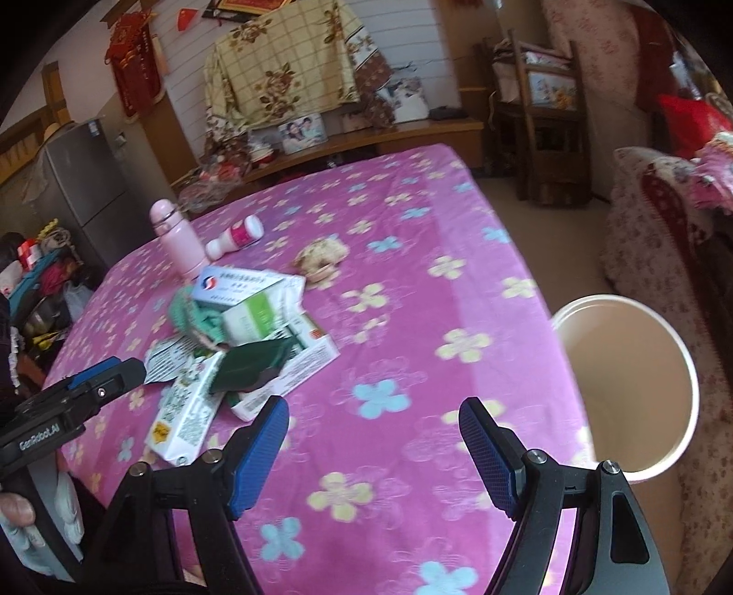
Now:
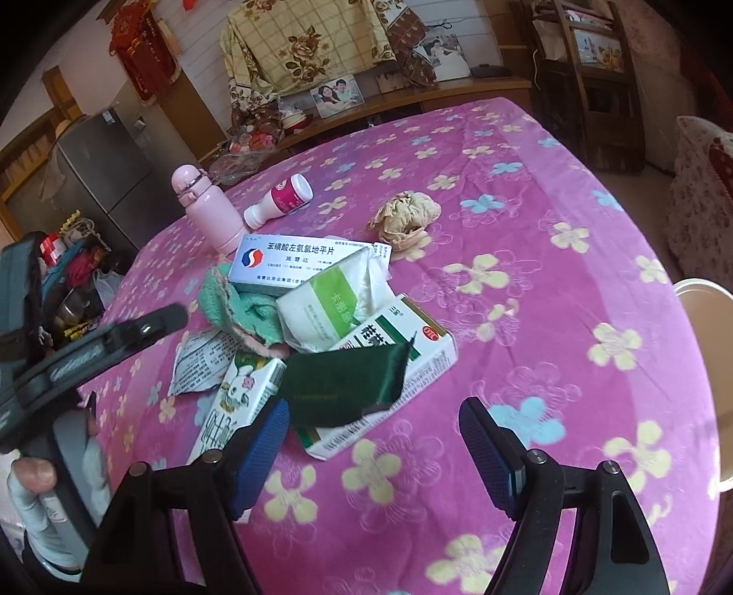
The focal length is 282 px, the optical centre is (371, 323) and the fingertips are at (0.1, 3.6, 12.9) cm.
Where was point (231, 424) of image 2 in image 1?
[186, 393]
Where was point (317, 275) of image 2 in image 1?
[250, 297]
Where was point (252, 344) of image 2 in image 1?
[205, 341]
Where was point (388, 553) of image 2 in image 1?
[283, 486]
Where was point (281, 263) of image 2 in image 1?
[228, 288]
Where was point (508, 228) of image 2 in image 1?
[398, 263]
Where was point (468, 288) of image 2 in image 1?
[356, 307]
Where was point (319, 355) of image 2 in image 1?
[243, 347]
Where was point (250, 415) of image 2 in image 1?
[200, 387]
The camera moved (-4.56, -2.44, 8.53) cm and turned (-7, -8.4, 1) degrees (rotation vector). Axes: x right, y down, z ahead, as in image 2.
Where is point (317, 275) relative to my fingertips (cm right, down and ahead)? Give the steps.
In image 1: (250, 297)
Lens distortion: too large to triangulate
Depth ≈ 18.8 cm
Right of the camera = (x − centre x) × depth / focal length = (317 − 371) × 18.8 / 282 = -3.6 cm
Down from the camera = (y − centre y) × depth / focal length = (275 − 323) × 18.8 / 282 = -3.2 cm
Offset = (right, down, depth) − fingertips = (-3.6, -3.2, 18.8) − (0.1, 3.6, 12.9) = (-3.7, -6.8, 5.9) cm
Between the fingers? no
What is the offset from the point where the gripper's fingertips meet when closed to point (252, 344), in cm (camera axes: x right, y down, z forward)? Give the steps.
In image 1: (205, 341)
Lens distortion: too large to triangulate
Depth ≈ 17.9 cm
Right of the camera ≈ -8.1 cm
Down from the camera ≈ 1.4 cm
Offset = (right, down, depth) − fingertips = (-8.1, 1.4, 17.9) − (0.1, 3.6, 12.9) = (-8.2, -2.2, 5.0) cm
Between the fingers? no
